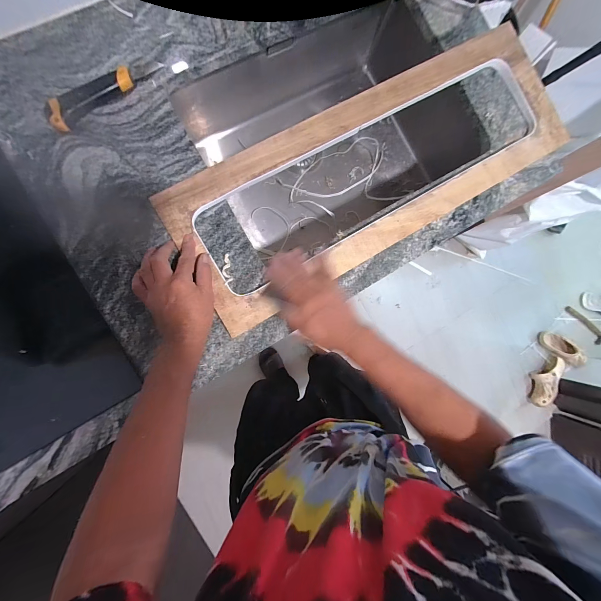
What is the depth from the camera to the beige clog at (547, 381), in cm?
142.0
